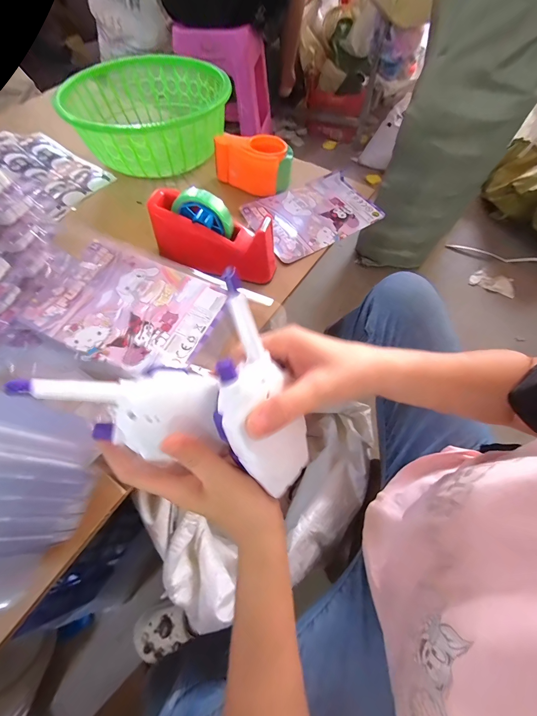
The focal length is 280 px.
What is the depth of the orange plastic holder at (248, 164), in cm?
58.0
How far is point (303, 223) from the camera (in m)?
0.561
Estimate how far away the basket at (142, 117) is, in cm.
61.2
